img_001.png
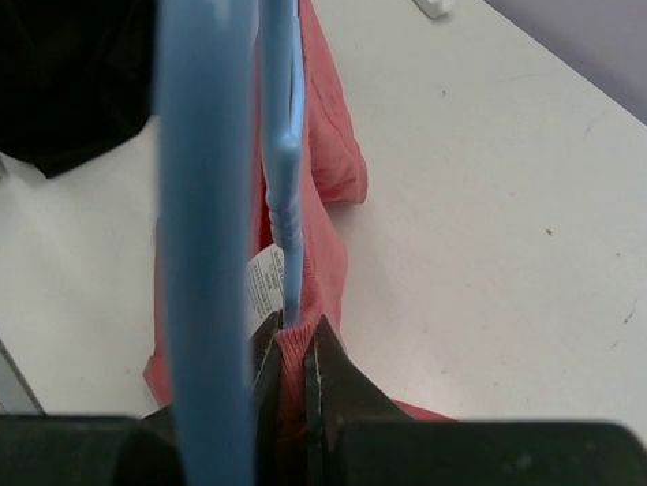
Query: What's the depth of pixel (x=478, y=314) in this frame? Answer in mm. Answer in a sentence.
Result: Pixel (x=478, y=314) sits about 504 millimeters away.
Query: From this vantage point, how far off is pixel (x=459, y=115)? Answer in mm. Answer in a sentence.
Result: The camera is 626 millimeters from pixel (x=459, y=115).
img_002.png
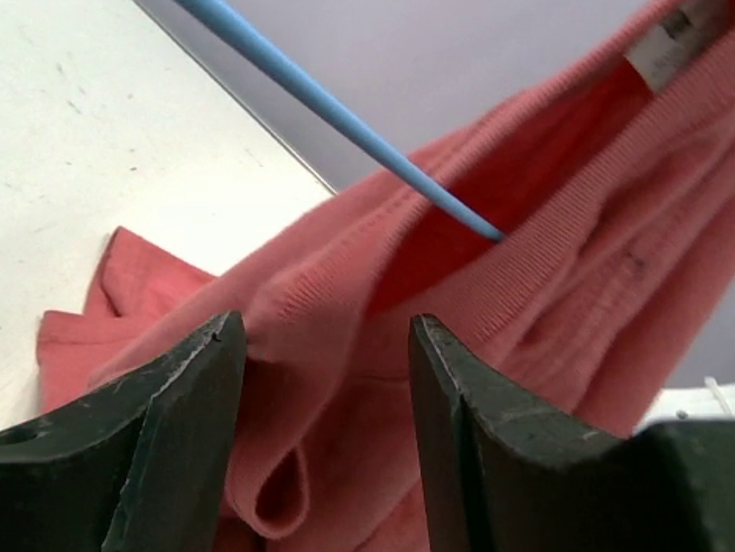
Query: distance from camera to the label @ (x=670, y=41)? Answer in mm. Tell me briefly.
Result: 137 millimeters from the camera.
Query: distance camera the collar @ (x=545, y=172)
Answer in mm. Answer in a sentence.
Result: I'd estimate 157 millimeters.
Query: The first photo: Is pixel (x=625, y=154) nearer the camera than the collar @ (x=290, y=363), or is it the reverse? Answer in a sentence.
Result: That's the collar @ (x=290, y=363).
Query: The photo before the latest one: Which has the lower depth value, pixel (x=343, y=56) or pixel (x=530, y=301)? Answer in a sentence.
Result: The closer one is pixel (x=530, y=301).
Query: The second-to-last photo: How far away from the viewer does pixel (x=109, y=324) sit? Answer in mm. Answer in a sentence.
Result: Its depth is about 470 millimeters.
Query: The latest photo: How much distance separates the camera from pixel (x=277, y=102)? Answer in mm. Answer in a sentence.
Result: That's 687 millimeters.
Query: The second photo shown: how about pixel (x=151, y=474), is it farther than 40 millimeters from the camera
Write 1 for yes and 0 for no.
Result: 1
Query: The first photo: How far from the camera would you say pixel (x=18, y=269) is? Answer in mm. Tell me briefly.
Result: Around 487 millimeters.
